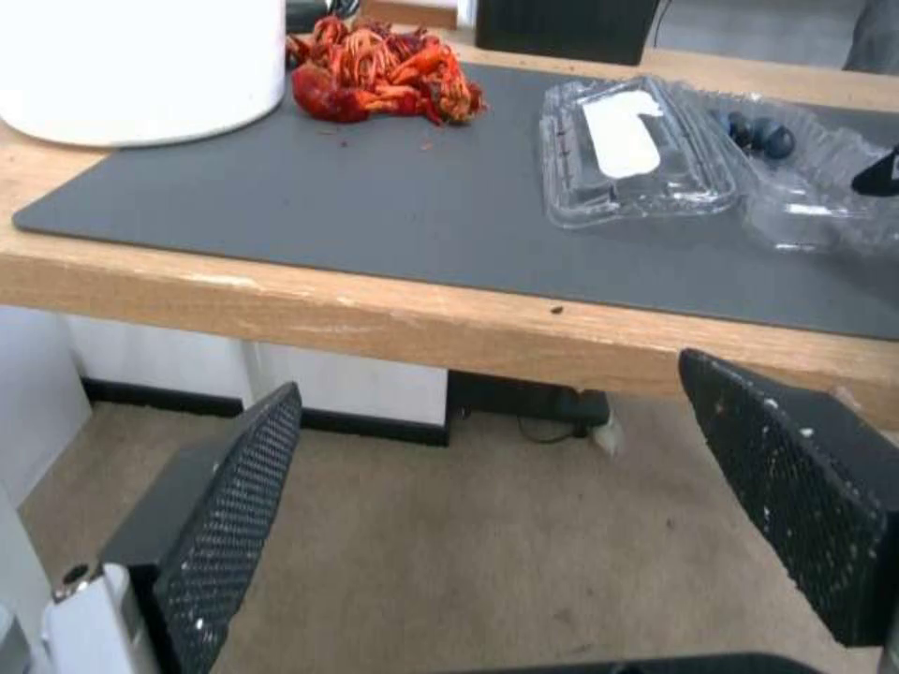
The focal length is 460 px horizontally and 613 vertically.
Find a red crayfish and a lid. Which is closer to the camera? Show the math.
Red crayfish: pixel (385, 69), depth ≈ 39.6 cm
Lid: pixel (638, 150), depth ≈ 28.5 cm
Depths: 28.5 < 39.6
Closer: lid
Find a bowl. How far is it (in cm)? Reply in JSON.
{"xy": [141, 65], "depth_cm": 26.2}
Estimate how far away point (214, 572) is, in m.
0.080
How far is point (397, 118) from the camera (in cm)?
36.7
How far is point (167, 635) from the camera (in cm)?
6.7
